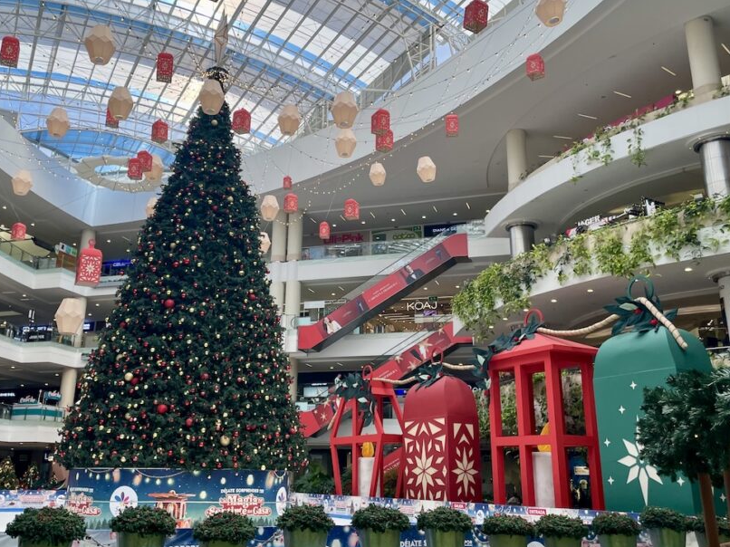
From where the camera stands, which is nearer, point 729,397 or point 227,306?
point 729,397

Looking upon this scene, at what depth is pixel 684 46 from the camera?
65.1ft

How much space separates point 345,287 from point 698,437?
96.6 ft

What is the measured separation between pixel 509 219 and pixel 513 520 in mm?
17743

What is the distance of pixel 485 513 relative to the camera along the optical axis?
8909 millimetres

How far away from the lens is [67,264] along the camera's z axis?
3250 centimetres

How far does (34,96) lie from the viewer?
34.8 meters

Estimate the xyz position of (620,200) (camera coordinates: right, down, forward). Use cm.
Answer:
(861, -247, 2390)

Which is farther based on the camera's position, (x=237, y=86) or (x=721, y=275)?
(x=237, y=86)

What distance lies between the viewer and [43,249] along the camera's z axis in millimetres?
34181

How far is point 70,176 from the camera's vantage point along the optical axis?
33.8 metres

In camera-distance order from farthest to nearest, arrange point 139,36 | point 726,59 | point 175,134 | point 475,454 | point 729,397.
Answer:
point 175,134 → point 139,36 → point 726,59 → point 475,454 → point 729,397

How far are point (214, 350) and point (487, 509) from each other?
4258 mm

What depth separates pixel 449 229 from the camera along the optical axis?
2662 centimetres

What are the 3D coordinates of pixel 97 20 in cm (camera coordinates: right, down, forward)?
(-1114, -1054, 2850)

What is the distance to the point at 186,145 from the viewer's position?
1122cm

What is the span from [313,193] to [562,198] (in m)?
12.3

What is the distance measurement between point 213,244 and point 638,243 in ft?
34.7

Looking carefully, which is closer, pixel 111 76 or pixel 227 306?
pixel 227 306

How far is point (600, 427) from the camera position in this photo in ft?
32.4

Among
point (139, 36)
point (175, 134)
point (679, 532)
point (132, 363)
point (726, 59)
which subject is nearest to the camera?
point (679, 532)

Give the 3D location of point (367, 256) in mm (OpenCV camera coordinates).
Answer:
(89, -736, 30453)

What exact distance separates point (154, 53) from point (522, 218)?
60.6 feet
